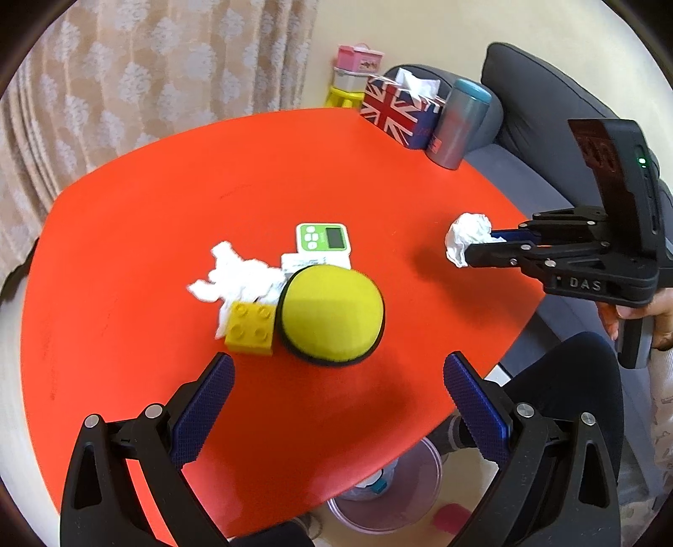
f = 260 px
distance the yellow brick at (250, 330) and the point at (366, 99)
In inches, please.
19.5
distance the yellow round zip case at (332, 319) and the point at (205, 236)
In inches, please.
5.9
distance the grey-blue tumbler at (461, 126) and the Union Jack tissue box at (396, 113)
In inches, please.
4.8
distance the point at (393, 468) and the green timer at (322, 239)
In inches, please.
21.4
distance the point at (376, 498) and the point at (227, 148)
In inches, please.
28.9
